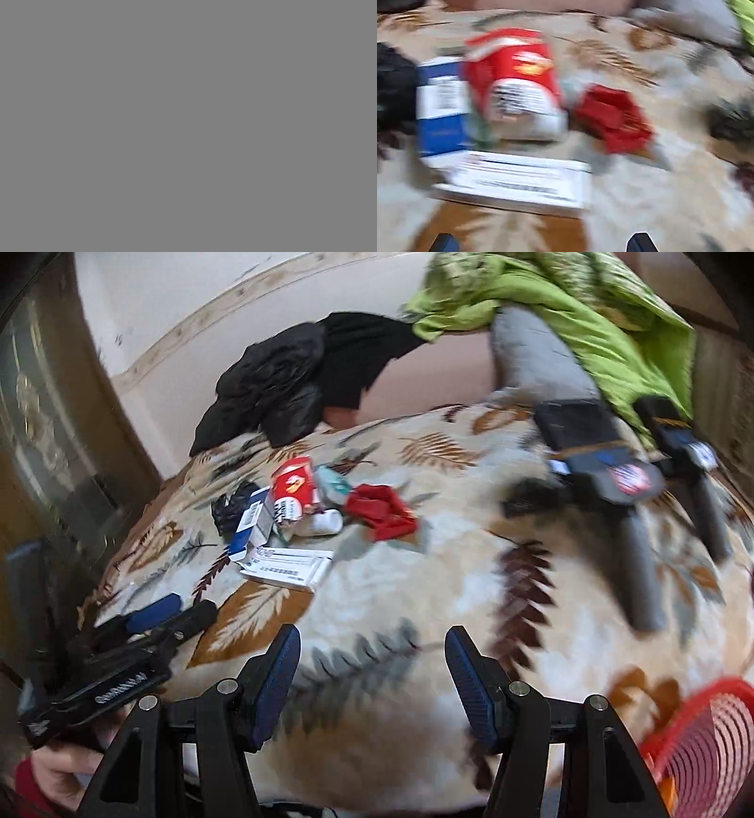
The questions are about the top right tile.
Q: What's the physical length of the small red box at (615, 119)?
A: 3.4 in
Q: What's the small red box at (615, 119)'s width?
A: 2.1 in
Q: Tell me the distance from the viewpoint to the white flat carton at (517, 181).
A: 9.5 in
